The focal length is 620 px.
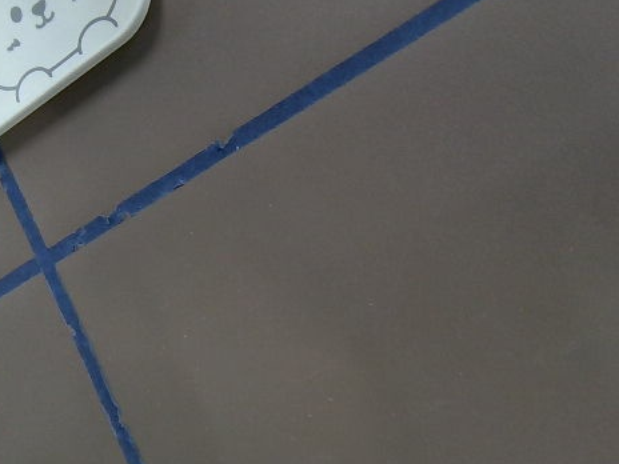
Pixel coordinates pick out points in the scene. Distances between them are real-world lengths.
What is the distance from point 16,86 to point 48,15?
0.04m

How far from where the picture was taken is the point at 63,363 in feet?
1.16

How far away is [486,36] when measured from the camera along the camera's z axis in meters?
0.28

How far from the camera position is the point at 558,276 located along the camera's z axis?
0.28 m

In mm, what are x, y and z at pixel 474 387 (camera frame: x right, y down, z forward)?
(77, 73, 289)

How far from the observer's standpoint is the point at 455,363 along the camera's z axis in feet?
0.95

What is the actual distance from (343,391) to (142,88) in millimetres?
194

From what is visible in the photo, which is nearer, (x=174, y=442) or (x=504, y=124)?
(x=504, y=124)

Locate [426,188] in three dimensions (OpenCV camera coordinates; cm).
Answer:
(5.5, -2.0, 29.4)

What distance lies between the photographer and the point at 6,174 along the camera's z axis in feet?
1.19

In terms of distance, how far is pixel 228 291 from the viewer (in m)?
0.32

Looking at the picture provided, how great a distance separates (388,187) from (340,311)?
6.5 cm

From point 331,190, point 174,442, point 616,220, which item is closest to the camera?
point 616,220

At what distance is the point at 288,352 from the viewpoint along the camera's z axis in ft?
1.03

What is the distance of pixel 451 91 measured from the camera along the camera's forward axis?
290mm

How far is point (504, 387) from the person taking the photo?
0.28 meters

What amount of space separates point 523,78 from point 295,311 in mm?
152

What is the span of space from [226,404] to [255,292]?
0.208 ft

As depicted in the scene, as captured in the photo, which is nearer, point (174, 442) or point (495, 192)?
point (495, 192)

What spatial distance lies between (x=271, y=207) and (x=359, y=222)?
0.05 metres

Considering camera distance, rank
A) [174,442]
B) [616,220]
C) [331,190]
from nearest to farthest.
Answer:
[616,220] < [331,190] < [174,442]

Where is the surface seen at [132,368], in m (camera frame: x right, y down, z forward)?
(-0.100, 0.077, 0.341)

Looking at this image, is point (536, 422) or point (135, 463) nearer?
point (536, 422)
